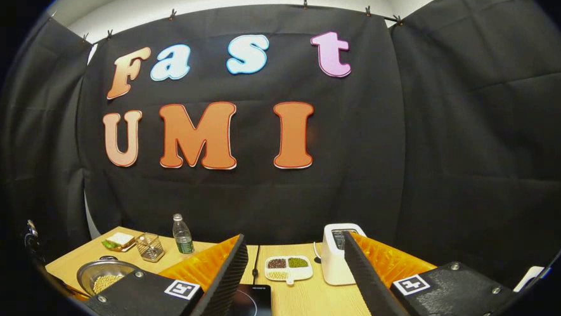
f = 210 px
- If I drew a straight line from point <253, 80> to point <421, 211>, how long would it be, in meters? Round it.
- The distance is about 1.03 meters.
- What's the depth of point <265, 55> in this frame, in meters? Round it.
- 0.83 meters.
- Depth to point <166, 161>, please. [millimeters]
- That's 830 millimeters.
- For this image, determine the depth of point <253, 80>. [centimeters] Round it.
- Around 83 centimeters.
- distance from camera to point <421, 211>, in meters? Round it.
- The depth is 0.75 meters.
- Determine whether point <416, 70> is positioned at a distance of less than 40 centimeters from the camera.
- No
